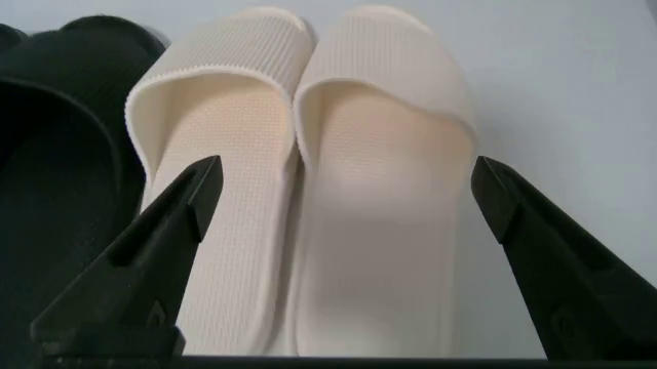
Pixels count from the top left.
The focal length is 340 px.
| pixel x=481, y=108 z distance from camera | 0.220 metres |
